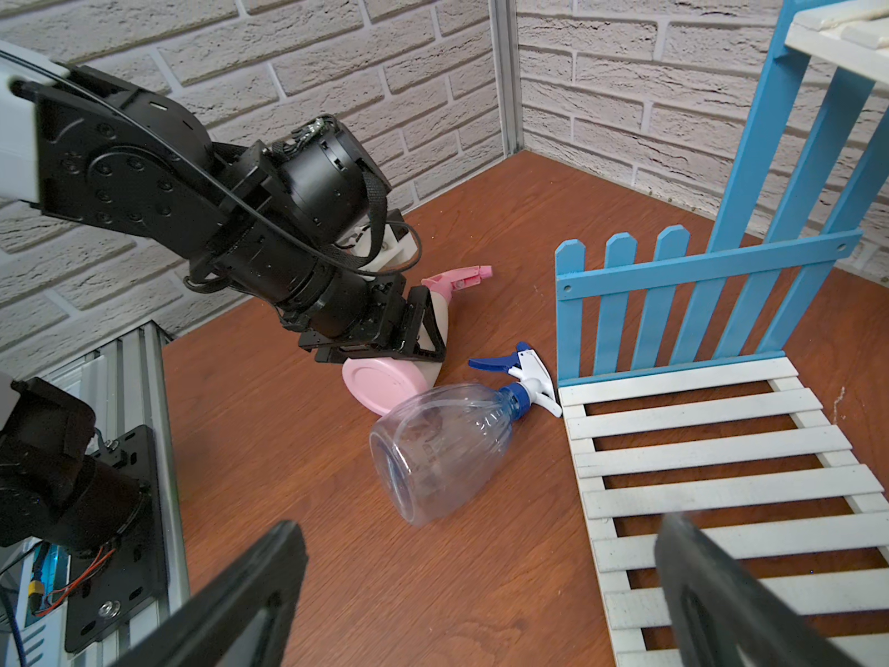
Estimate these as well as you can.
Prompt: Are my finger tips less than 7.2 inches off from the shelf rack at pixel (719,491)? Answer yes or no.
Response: No

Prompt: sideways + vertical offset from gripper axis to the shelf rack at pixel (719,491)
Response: 7.4 inches to the right and 6.1 inches down

